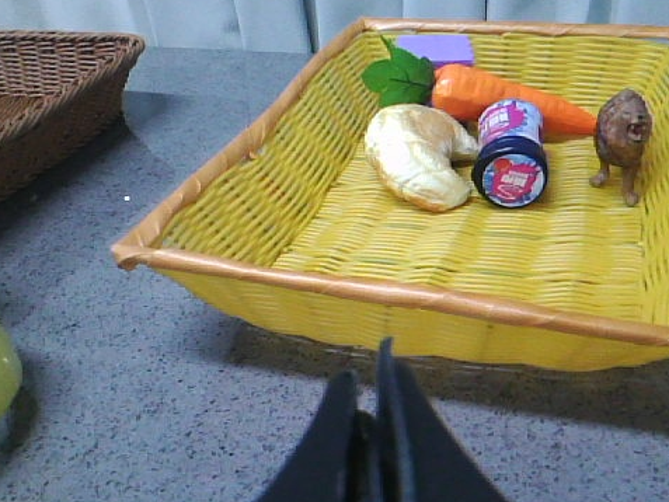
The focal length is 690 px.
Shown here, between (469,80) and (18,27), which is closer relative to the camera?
(469,80)

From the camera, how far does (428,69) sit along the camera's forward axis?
50.9 centimetres

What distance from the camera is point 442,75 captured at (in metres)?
0.511

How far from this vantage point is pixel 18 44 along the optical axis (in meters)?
0.677

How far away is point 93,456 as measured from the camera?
0.329 meters

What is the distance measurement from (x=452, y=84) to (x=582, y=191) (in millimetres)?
122

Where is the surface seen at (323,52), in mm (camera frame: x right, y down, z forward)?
(-9, -162, 561)

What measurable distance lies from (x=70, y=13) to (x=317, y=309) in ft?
2.312

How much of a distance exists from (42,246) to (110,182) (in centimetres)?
8.9

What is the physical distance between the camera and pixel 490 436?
31.9 cm

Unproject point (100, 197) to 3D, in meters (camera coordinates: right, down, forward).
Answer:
(-0.178, -0.041, 0.534)

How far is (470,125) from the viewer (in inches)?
20.53

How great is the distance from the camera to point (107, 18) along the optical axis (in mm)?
850

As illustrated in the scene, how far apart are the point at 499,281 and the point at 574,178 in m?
0.138

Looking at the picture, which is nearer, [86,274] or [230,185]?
[230,185]

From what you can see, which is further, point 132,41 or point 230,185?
point 132,41

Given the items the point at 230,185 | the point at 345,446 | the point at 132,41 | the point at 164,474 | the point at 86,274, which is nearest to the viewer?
the point at 345,446

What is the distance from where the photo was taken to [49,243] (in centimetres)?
48.4

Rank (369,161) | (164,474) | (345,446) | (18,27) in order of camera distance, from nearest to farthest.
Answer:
(345,446) → (164,474) → (369,161) → (18,27)

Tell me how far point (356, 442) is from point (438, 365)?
0.275m

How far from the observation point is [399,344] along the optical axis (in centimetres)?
33.8

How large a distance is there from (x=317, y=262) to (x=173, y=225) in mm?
96

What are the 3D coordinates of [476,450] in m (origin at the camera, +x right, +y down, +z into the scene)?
(0.064, 0.090, 0.313)
